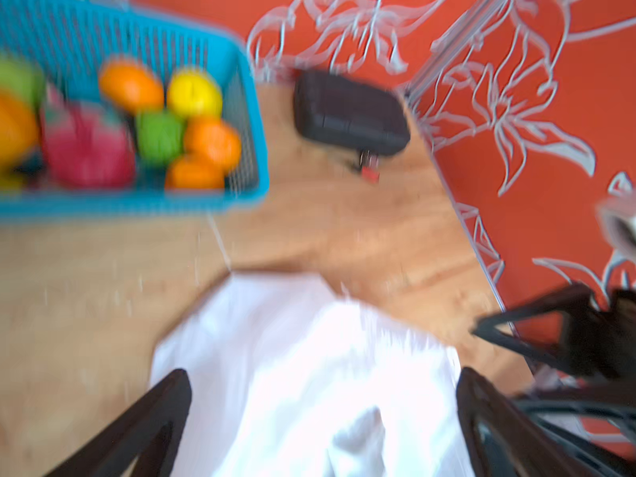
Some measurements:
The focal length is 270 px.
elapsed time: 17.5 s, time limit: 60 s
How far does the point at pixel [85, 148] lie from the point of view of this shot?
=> 0.281 meters
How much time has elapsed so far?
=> 17.5 s
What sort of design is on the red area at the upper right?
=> It has white line drawings that look like flowers or leaves.
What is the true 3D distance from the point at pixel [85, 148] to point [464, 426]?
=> 0.379 meters
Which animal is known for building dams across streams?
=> The beaver
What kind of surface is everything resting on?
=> Things are resting on a light brown surface that looks like wood.
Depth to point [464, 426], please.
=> 0.090 meters
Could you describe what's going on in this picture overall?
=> A gripper's dark fingers reach in from the bottom edge, over a crumpled white cloth-like item. Further back there is a blue container of colorful fruit-like objects and a dark rounded case-like object. The whole view is rather blurry.
